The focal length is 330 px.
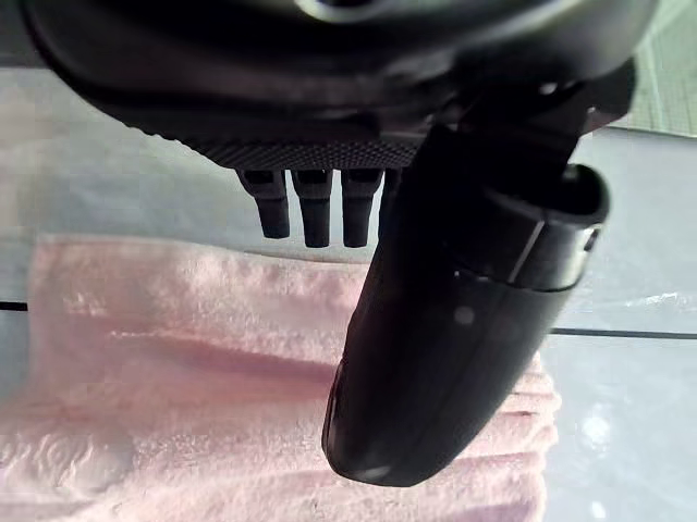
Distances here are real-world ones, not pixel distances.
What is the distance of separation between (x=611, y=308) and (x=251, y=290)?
0.997 feet

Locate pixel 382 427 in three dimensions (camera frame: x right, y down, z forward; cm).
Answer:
(0.3, 2.9, 6.3)

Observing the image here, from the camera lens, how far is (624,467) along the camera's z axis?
0.911ft

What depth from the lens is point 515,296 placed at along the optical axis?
0.154 feet

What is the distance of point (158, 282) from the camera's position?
0.20 meters

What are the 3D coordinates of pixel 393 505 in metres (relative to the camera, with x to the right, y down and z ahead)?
(0.018, 0.143, 0.210)

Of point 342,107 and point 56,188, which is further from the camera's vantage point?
point 56,188

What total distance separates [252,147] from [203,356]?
0.17 meters

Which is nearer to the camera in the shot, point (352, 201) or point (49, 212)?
point (352, 201)

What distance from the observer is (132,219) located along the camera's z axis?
23.3 cm

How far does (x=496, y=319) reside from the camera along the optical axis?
0.160ft

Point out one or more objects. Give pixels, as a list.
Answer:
- towel (163, 359)

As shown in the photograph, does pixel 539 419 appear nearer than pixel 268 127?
No

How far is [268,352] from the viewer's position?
0.663 feet

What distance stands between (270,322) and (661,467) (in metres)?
0.35

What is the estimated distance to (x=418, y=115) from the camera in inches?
2.04

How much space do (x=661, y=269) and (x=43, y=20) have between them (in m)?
0.41

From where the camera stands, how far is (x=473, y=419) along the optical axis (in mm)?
62
